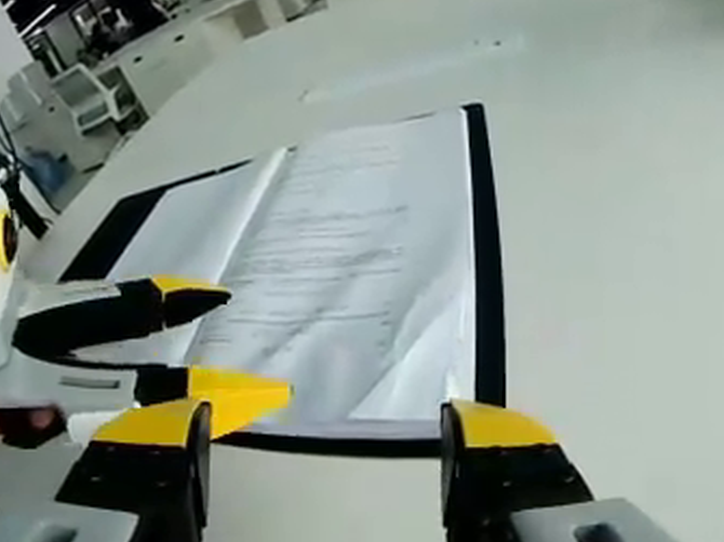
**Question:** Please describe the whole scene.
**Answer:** An open dark folder holding printed sheets lies on a pale table. Gripper fingers in yellow and black extend from the bottom and the left of the view. Beyond the table, a room with a light-coloured chair and other furnishings is visible.

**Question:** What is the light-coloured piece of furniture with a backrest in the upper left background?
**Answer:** It is a chair.

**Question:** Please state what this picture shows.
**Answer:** The picture shows robotic grippers with yellow and black fingers near an open black folder of papers on a pale tabletop.

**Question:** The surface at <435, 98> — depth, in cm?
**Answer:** Roughly 44.1 cm

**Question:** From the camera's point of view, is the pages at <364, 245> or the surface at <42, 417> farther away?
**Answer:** The pages at <364, 245>

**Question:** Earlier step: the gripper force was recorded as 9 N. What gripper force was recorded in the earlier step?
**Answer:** The recorded gripper force was 9 N.

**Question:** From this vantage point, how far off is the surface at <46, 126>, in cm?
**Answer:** Roughly 292.6 cm

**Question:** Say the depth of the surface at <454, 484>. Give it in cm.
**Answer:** Roughly 8.6 cm

